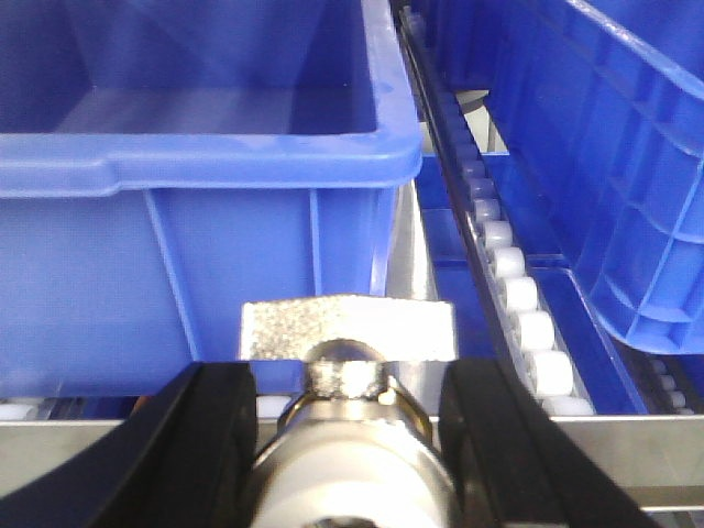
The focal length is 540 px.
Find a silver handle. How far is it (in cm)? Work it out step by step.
Location: (347, 327)
Edges: (241, 330), (454, 326)
Apparent size = sqrt((454 - 241)^2 + (330 - 326)^2) = 213 px
Actual size ≈ 4.6 cm
Depth = focal length * actual size / apparent size = 540 * 4.6 / 213 = 11.7 cm
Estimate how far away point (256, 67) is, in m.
0.63
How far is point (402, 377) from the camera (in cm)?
37.7
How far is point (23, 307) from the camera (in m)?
0.27
